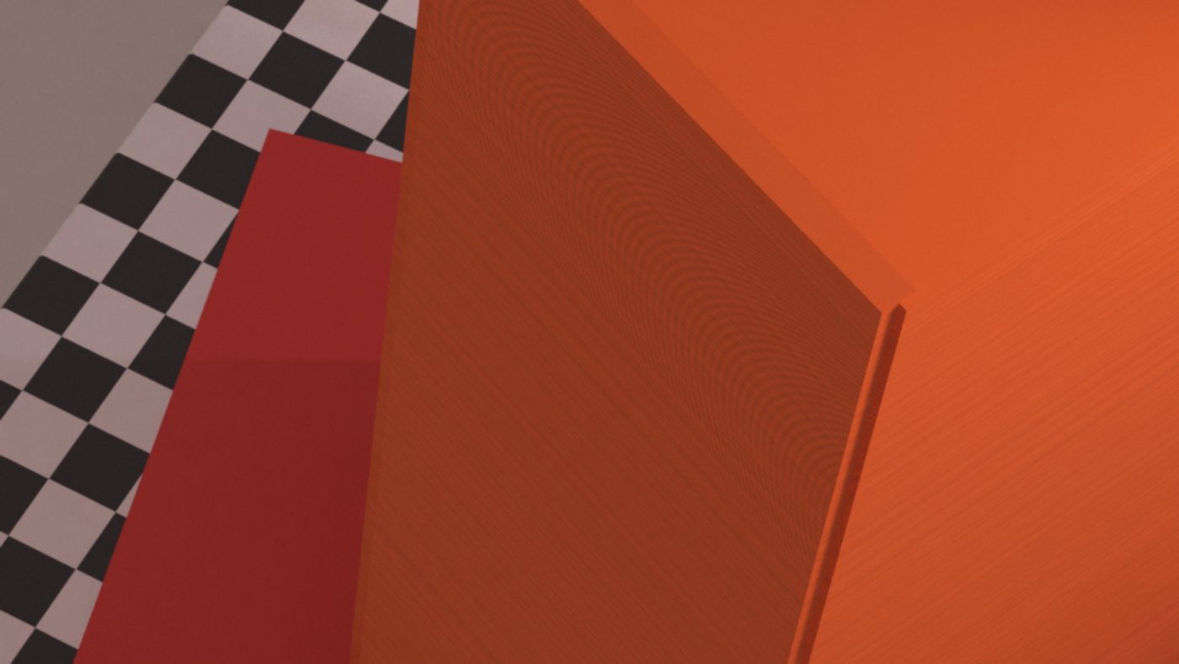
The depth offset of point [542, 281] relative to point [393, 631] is -0.27 meters.
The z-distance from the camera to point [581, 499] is 1.54 meters.
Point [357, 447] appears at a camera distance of 1.93 meters.
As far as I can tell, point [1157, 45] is 1.37 meters from the camera.
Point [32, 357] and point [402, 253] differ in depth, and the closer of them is point [402, 253].
